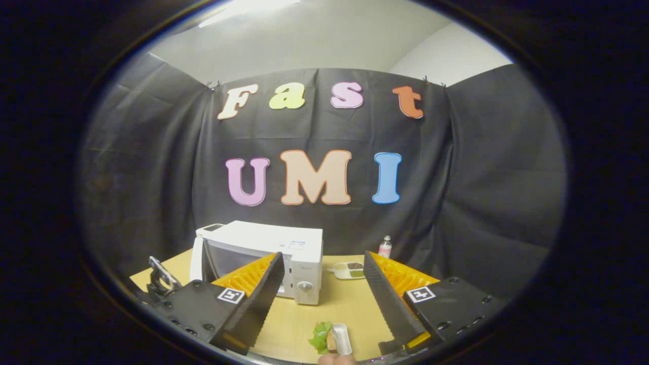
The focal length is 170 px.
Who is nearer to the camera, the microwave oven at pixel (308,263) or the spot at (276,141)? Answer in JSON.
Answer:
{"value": "microwave oven at pixel (308,263)"}
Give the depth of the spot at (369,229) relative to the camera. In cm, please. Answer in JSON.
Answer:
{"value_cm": 85.6}
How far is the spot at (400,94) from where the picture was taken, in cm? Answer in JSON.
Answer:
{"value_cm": 80.6}
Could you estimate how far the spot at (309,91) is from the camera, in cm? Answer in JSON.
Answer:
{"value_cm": 83.7}
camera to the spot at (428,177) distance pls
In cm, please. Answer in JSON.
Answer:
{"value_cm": 81.6}
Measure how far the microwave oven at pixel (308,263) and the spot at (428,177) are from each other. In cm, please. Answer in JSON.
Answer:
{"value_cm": 83.0}
